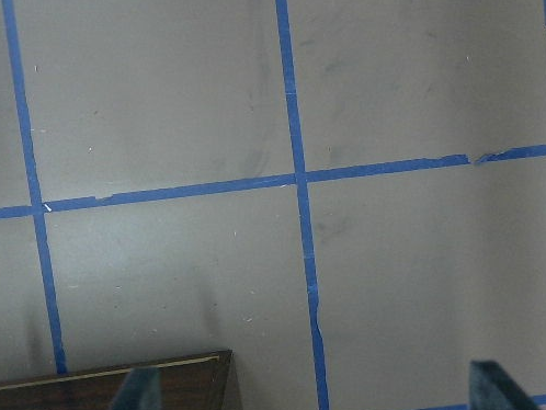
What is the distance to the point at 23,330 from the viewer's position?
481 millimetres

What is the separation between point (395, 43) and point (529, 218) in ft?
0.668

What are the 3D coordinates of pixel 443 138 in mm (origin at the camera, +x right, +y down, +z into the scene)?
(155, -60, 462)

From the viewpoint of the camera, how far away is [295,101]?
457mm

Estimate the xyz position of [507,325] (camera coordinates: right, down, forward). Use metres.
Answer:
(0.221, 0.113, 0.484)

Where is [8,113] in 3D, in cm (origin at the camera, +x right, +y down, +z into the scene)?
(-23.9, -8.3, 45.7)

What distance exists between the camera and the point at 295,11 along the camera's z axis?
44.8 cm

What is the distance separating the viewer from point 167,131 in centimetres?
46.0

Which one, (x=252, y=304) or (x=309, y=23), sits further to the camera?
(x=252, y=304)

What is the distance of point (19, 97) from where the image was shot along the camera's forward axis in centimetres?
45.5

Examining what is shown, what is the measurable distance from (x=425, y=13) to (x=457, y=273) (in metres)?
0.239

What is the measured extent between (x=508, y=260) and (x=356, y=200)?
153 millimetres

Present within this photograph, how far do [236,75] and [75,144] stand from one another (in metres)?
0.159

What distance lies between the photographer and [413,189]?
0.468 m

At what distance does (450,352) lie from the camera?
48.7 centimetres

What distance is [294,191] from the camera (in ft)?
1.533

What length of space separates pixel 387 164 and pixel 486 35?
0.474 ft

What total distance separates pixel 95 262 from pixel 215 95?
190mm

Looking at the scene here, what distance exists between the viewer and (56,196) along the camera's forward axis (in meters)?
0.466
